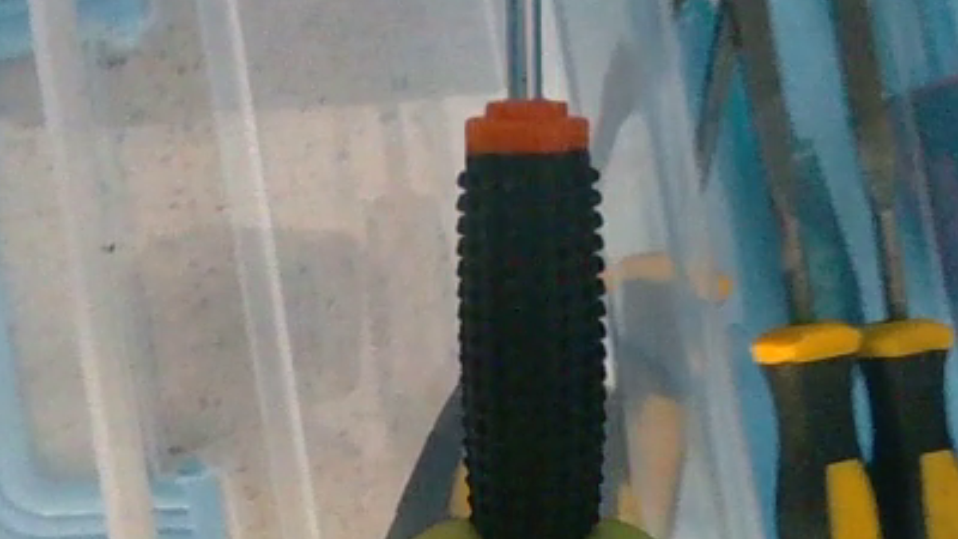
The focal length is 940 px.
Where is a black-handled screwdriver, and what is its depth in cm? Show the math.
Location: (532, 343)
Edge pixels: (465, 144), (587, 144)
Span in the image = 587 − 465 = 122 px
Physical span ≈ 1.2 cm
Distance = focal length × physical span ÷ span in the image = 940 × 1.2 ÷ 122 = 9.2 cm
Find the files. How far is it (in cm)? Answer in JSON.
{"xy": [870, 463], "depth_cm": 16.0}
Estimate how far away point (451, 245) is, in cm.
22.3
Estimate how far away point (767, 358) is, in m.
0.152
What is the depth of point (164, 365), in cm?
20.3
